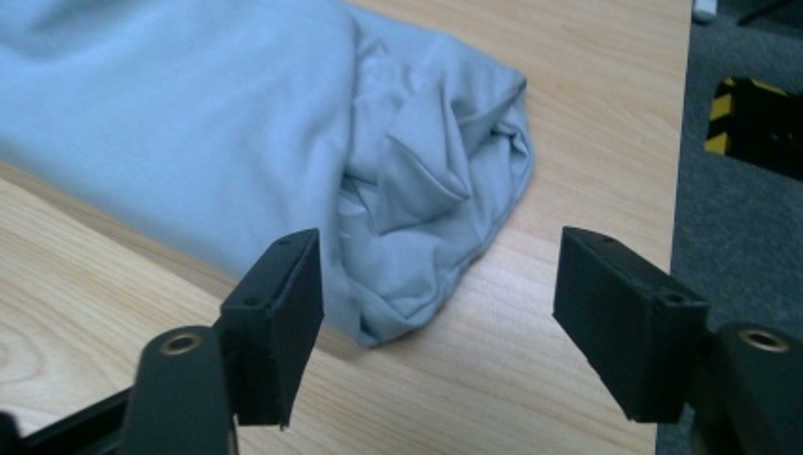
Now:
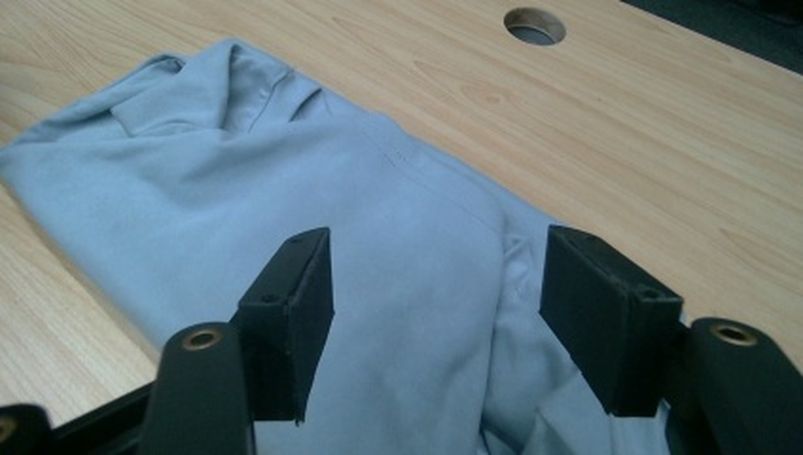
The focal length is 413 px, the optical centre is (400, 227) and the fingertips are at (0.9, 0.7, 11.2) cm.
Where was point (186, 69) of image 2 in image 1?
out of view
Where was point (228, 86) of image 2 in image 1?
out of view
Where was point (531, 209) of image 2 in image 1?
[386, 20]
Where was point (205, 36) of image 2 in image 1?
out of view
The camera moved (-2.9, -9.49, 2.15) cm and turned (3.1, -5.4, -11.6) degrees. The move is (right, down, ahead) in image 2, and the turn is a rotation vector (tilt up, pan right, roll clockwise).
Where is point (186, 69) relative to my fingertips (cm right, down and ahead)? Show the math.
In image 1: out of view, so can't triangulate
Estimated depth: about 22.4 cm
Right of the camera = (x - centre x) * depth / focal length = (186 - 400) * 22.4 / 413 = -11.6 cm
Down from the camera = (y - centre y) * depth / focal length = (69 - 227) * 22.4 / 413 = -8.6 cm
From the fingertips = (right, down, depth) - fingertips = (-11.6, -8.6, 22.4) - (0.9, 0.7, 11.2) = (-12.5, -9.3, 11.2) cm
If I closed now, would that point be between the fingertips? no
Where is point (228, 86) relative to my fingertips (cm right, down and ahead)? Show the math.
In image 1: out of view, so can't triangulate
Estimated depth: about 21.9 cm
Right of the camera = (x - centre x) * depth / focal length = (228 - 400) * 21.9 / 413 = -9.1 cm
Down from the camera = (y - centre y) * depth / focal length = (86 - 227) * 21.9 / 413 = -7.5 cm
From the fingertips = (right, down, depth) - fingertips = (-9.1, -7.5, 21.9) - (0.9, 0.7, 11.2) = (-10.0, -8.2, 10.7) cm
If I closed now, would that point be between the fingertips? no
